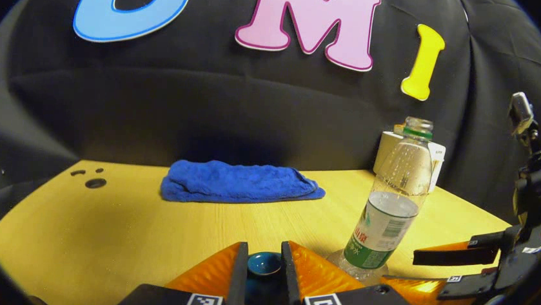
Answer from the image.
Guess how far point (x=372, y=44) is from the lens. I need it in inches. Tell me briefly. 16.0 inches.
Now determine: point (x=224, y=130) or the lid located at (x=263, y=264), which is farther from the camera? Tell me briefly. Point (x=224, y=130), I'd say.
Point (x=216, y=101): less than 20 inches from camera? yes
How far is point (x=106, y=35) from where the picture was taken (inches)? Tell me briefly. Somewhere near 9.2 inches.
How far away from the viewer does point (x=117, y=232) sit (inches)? Tell me briefly. Approximately 8.5 inches.
Which one is more in the foreground, point (x=143, y=269) or point (x=334, y=279)? Answer in a sentence. That's point (x=334, y=279).
how far apart the lid located at (x=263, y=264) and point (x=224, y=130)
I need it in inches. Answer in a sentence. It's about 14.6 inches.
Judging from the image, how far is point (x=117, y=232) from point (x=143, y=269) (inches)? Tell me briefly. approx 3.5 inches
